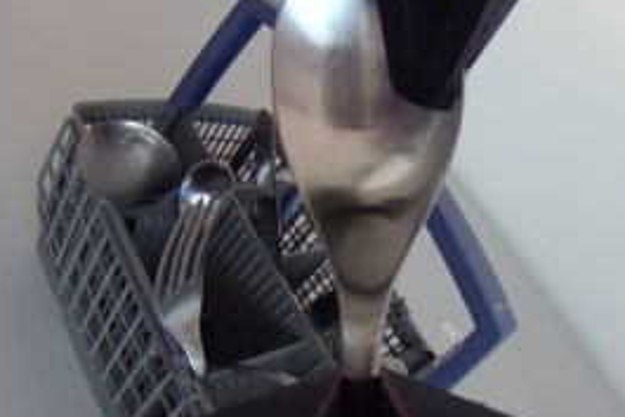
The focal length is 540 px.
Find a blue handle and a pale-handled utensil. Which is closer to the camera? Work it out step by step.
Blue handle: pixel (255, 10), depth: about 25.2 cm
Pale-handled utensil: pixel (366, 140), depth: about 9.3 cm
Depths: 9.3 < 25.2
Closer: pale-handled utensil
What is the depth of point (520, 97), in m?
0.754
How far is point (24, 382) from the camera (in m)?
0.253
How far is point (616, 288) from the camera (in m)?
0.704
